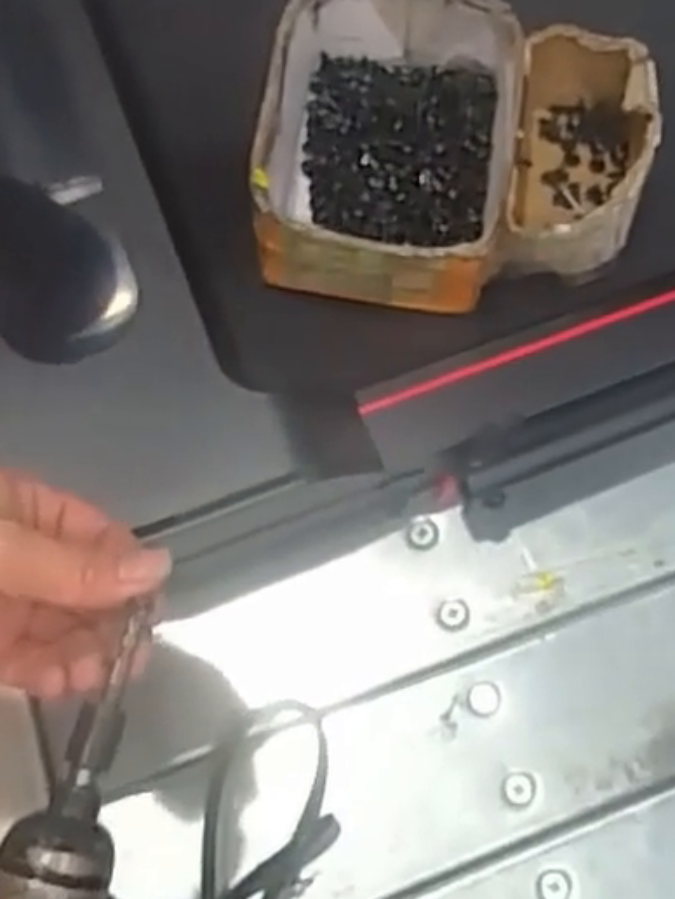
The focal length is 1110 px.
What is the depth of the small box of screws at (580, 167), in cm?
64.4
